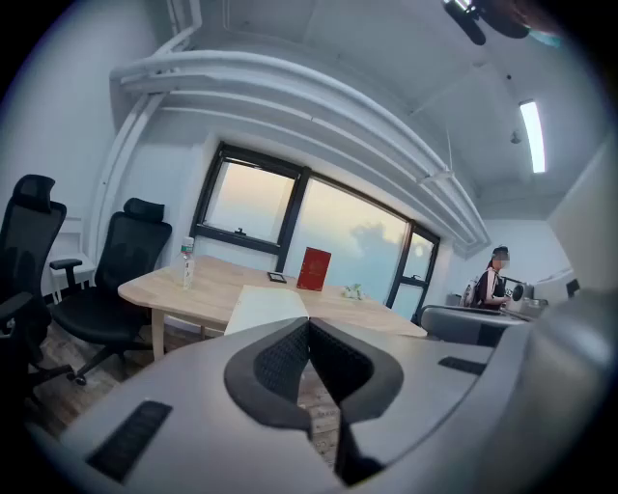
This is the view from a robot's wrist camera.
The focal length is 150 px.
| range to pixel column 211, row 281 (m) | 0.61 |
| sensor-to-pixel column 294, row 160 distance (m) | 1.27 |
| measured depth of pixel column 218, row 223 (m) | 1.26 |
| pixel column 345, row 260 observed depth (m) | 1.63 |
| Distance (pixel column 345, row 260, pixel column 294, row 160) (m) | 1.18 |
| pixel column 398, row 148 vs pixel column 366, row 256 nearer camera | pixel column 398, row 148 |
